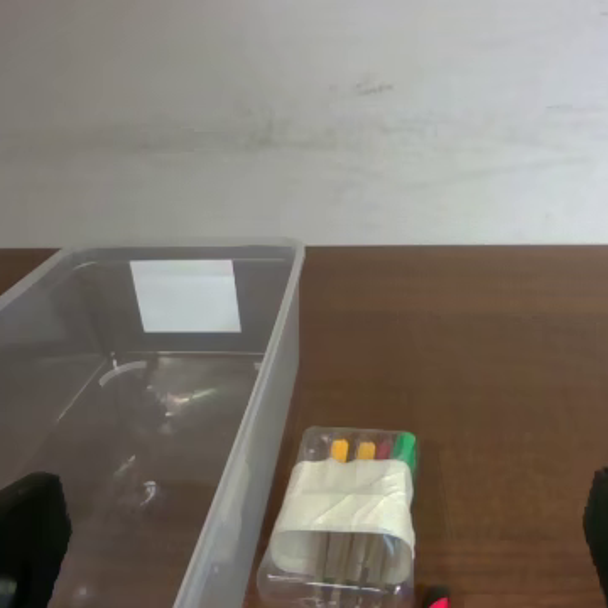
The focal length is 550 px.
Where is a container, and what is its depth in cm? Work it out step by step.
Location: (338, 559)
Endpoints: (280, 516), (411, 521)
Size in pixels = √((411 − 280)² + (521 − 516)²) = 131 px
True size ≈ 6.2 cm
Depth = focal length × true size ÷ size in pixels = 550 × 6.2 ÷ 131 = 26.0 cm
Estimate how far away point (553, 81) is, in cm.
53.5
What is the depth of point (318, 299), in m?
0.531
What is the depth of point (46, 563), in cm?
8.9
